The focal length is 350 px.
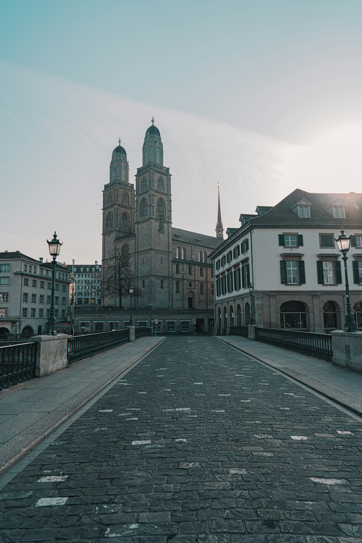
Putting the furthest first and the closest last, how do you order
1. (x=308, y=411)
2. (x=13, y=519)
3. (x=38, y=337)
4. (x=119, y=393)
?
(x=38, y=337) → (x=119, y=393) → (x=308, y=411) → (x=13, y=519)

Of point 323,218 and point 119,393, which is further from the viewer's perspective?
point 323,218

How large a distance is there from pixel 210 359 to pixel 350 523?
509 inches

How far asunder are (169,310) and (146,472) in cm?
6273

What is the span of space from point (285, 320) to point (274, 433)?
95.7 ft

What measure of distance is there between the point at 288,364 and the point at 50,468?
11.3 m

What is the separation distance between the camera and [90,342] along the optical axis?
17281 mm

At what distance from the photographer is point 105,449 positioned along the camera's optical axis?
5027mm

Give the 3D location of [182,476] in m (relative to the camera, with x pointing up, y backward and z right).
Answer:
(-2.42, -4.13, 0.02)

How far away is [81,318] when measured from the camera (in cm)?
6456

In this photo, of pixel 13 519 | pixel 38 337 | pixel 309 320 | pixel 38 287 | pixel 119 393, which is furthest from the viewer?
pixel 38 287

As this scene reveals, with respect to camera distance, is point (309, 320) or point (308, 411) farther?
point (309, 320)

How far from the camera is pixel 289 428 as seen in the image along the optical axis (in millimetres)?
5891

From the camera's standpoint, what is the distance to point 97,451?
196 inches

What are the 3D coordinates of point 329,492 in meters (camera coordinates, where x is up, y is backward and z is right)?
(-2.39, -3.79, 1.61)

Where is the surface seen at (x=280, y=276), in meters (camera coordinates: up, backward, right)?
(-0.48, -33.25, 9.42)

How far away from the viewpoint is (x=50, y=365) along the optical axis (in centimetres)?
1176

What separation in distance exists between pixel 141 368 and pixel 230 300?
104 feet

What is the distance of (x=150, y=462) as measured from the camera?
14.9 ft

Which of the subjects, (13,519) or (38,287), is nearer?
(13,519)

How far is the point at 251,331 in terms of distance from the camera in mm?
29406

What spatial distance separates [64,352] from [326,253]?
93.1 ft

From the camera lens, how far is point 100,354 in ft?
59.8
